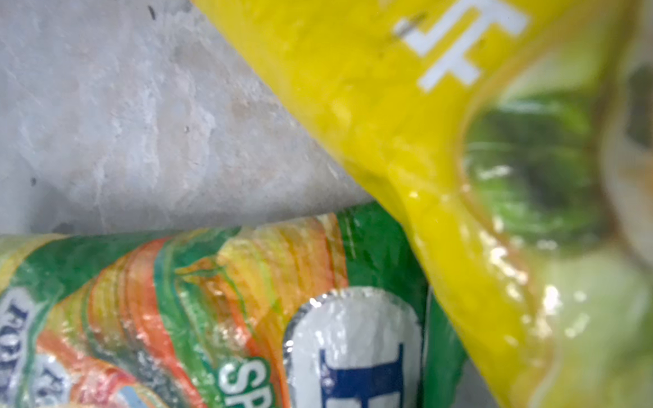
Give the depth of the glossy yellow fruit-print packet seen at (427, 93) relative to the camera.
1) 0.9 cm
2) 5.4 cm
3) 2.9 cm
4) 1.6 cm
2

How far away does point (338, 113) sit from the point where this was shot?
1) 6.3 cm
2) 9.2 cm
1

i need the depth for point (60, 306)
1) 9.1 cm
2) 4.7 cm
1

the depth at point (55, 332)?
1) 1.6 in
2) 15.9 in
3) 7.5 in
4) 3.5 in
4

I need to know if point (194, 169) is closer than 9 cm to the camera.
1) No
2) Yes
1

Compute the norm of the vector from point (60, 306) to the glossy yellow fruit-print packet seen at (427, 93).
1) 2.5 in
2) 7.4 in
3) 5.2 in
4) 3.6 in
4

